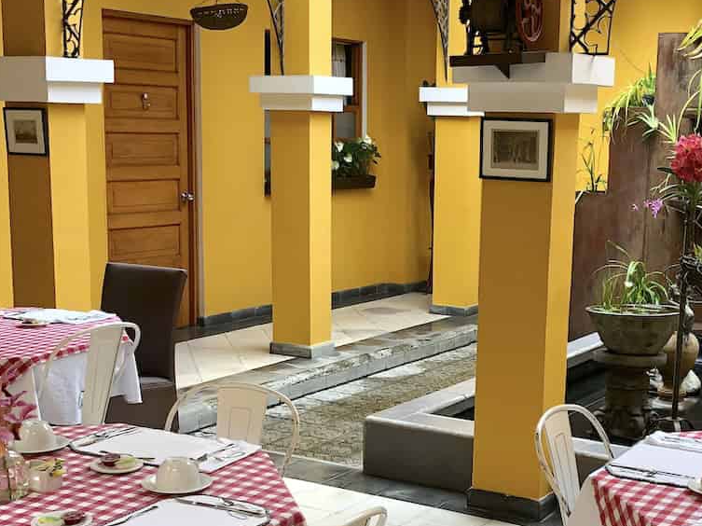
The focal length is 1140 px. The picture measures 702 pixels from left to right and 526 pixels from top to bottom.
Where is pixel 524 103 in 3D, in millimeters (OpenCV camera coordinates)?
(649, -591, 4281)

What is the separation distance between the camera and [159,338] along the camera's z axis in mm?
5233

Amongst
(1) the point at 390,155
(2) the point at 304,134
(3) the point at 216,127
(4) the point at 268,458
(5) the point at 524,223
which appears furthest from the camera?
(1) the point at 390,155

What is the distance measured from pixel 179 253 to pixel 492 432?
4.37 m

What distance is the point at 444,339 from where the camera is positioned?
26.6 ft

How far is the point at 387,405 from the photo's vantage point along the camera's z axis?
649 cm

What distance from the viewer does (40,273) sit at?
558 cm

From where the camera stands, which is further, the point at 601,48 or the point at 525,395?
the point at 601,48

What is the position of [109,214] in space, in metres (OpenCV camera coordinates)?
(-1.61, -0.32, 7.80)

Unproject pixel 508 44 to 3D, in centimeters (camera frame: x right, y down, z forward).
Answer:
(58, -79, 420)

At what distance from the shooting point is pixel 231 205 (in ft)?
28.4

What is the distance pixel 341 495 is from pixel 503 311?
3.45 feet

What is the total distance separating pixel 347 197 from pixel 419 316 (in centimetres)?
128

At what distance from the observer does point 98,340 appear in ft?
14.4

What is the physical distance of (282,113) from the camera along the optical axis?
7.33 metres

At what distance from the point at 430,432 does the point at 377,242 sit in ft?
17.6

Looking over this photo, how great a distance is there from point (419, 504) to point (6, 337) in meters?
1.76

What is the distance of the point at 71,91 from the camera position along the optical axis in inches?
217

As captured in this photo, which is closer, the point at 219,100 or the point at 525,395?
the point at 525,395

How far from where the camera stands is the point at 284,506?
2.54m

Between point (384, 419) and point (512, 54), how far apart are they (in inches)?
67.2

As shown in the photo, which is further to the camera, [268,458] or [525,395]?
[525,395]

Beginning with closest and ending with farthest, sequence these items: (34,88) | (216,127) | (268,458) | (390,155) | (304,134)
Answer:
1. (268,458)
2. (34,88)
3. (304,134)
4. (216,127)
5. (390,155)
